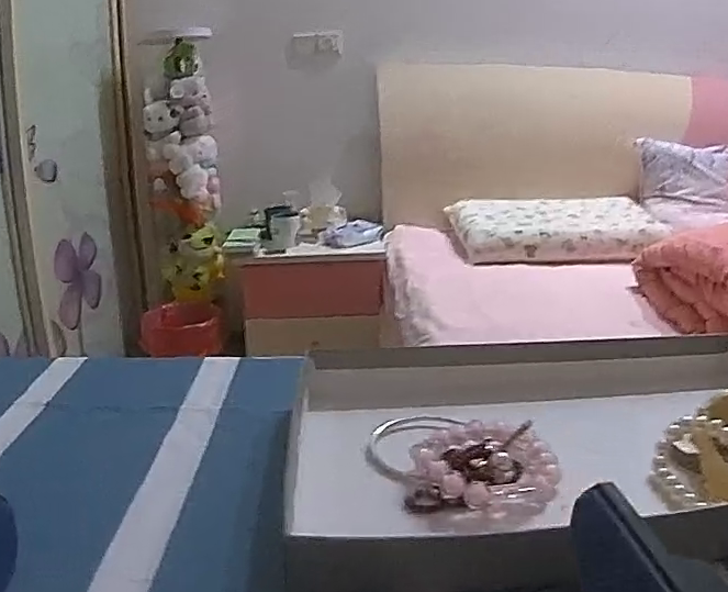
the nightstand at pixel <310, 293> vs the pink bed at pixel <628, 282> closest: pink bed
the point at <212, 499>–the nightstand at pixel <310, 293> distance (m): 1.74
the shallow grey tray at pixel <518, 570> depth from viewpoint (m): 0.26
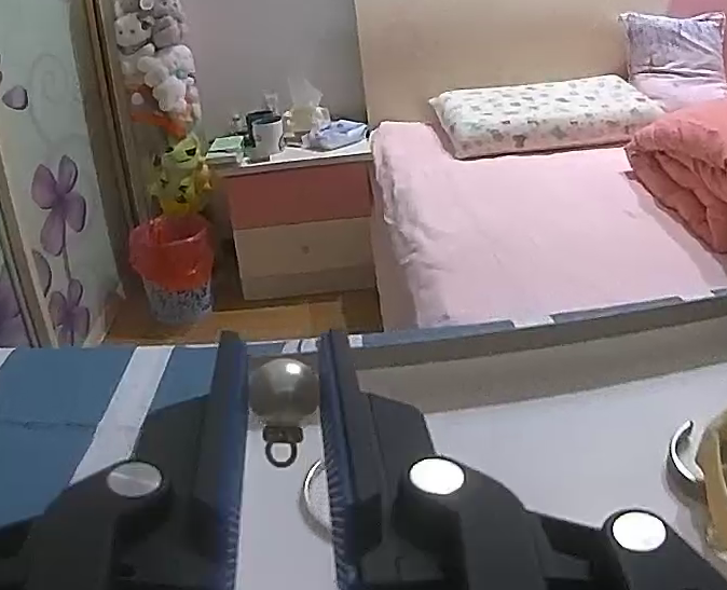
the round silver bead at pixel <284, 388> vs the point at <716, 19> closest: round silver bead at pixel <284, 388>
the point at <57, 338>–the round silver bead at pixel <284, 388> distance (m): 1.71
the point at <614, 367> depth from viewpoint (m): 0.37
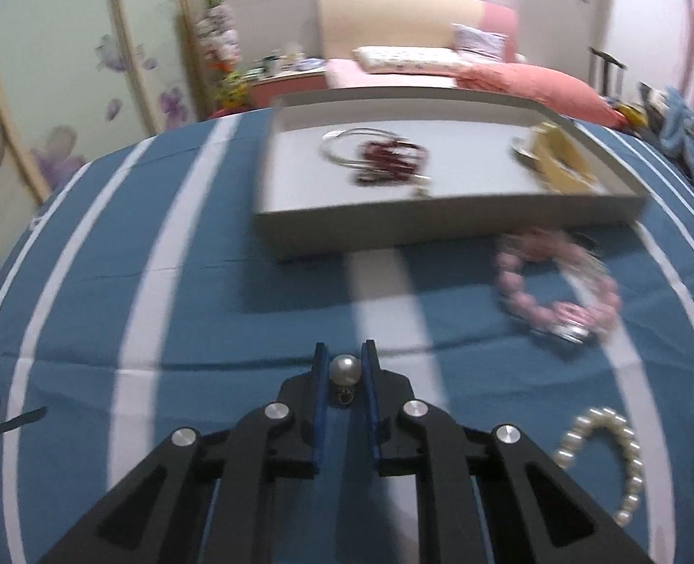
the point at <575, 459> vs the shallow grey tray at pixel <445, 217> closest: point at <575, 459>
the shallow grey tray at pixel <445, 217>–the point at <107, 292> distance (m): 0.22
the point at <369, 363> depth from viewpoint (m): 0.11
